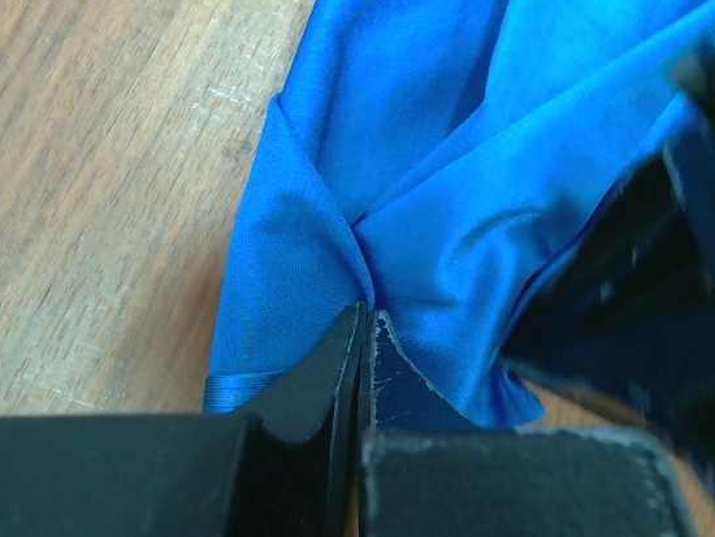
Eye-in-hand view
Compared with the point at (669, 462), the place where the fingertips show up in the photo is higher.
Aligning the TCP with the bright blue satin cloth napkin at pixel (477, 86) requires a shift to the right.
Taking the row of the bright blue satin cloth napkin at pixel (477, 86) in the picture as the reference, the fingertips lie below it.
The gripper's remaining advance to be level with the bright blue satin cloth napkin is 6 cm.
